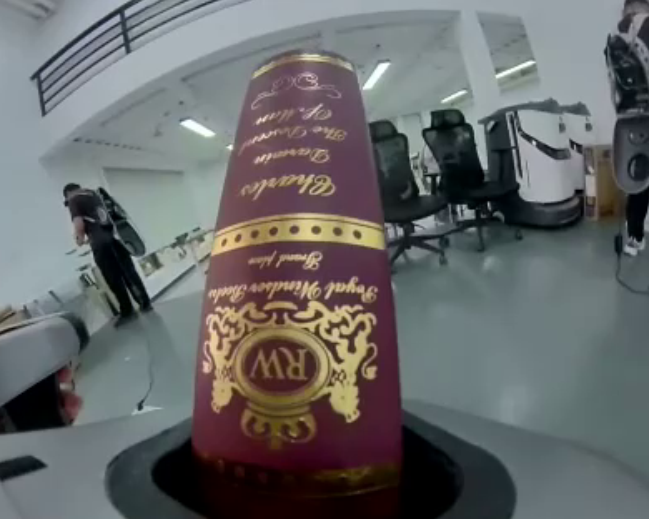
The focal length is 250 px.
The spot at pixel (456, 143) sits 2.0 m from the camera.
A string stretched from the spot at pixel (485, 290) to the spot at pixel (536, 278) would measure 0.3 m.
Looking through the camera, the spot at pixel (90, 133) is about 2.7 m away.
From the camera's viewpoint, the closer of the spot at pixel (485, 290) and the spot at pixel (94, 320) is the spot at pixel (485, 290).
